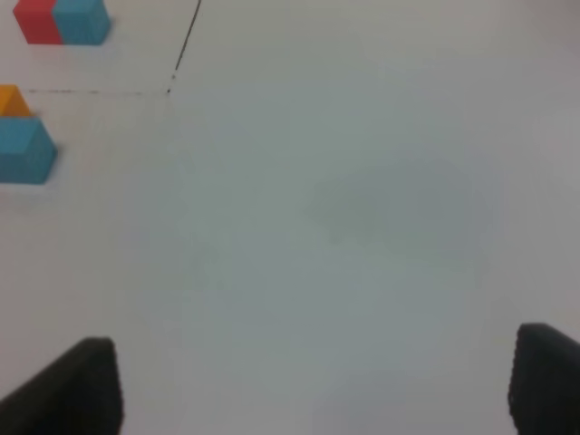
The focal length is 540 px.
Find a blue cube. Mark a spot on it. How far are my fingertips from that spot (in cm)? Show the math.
Where the fingertips would meet: at (309, 361), depth: about 12.0 cm
Blue cube: at (23, 149), depth: about 43.6 cm
Forward = object depth - fingertip depth = 43.6 - 12.0 = 31.6 cm
Right of the fingertips: about -21.4 cm
Down from the fingertips: about -8.8 cm
Distance = sqrt(forward^2 + right^2 + down^2) = sqrt(31.6^2 + (-21.4)^2 + (-8.8)^2) = 39.2 cm
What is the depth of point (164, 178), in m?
0.461
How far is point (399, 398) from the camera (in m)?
0.342
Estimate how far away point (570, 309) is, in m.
0.377
